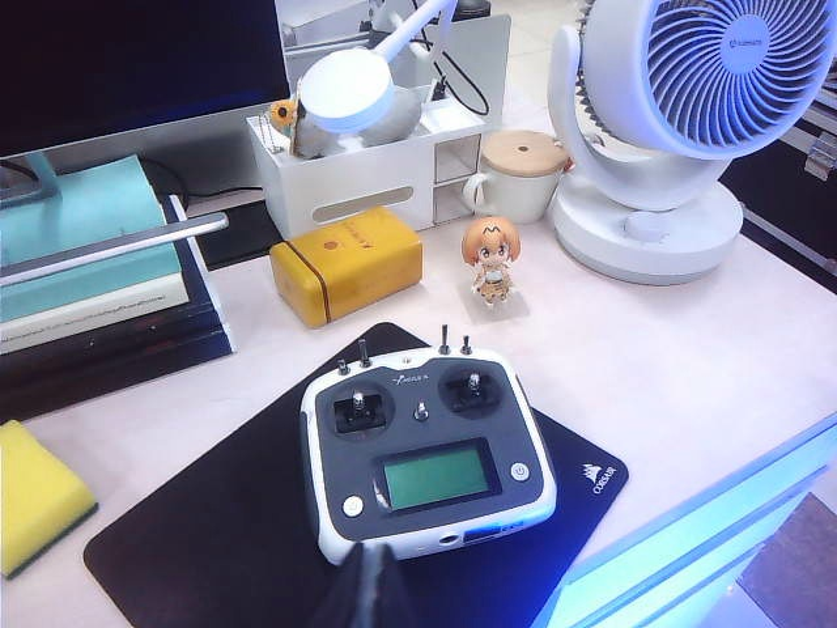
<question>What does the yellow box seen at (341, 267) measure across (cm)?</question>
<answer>That'd be about 9.0 centimeters.</answer>
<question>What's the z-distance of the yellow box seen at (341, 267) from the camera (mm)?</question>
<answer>Somewhere near 571 millimeters.</answer>
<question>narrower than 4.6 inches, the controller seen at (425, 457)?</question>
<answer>no</answer>
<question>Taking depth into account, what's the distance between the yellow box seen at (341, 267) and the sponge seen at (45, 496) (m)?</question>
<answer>The distance is about 0.296 meters.</answer>
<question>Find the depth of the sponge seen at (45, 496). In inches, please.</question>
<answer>That's 16.5 inches.</answer>
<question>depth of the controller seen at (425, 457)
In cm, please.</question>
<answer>Roughly 42.3 centimeters from the viewpoint.</answer>
